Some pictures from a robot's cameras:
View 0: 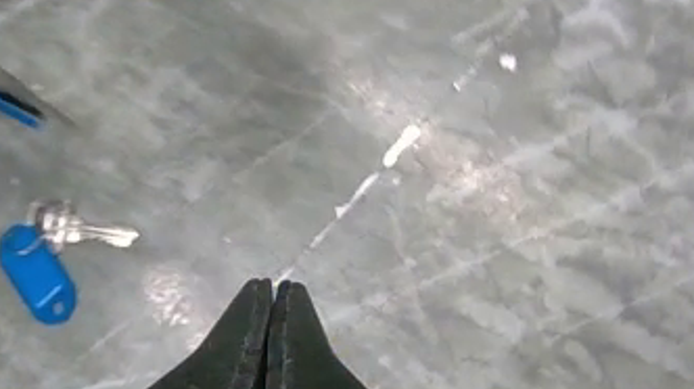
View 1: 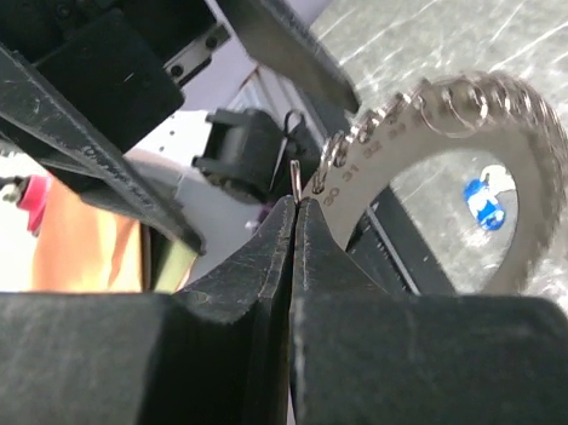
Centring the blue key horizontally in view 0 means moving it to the right.
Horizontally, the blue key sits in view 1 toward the right.
